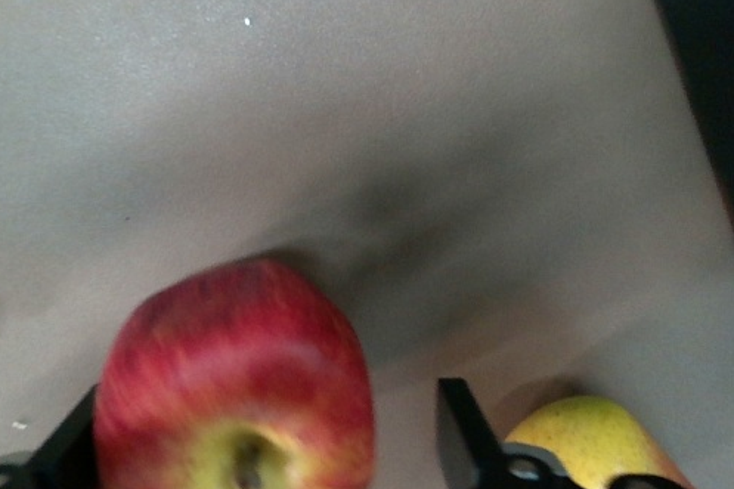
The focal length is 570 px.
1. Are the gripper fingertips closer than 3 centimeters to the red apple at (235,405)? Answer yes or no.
No.
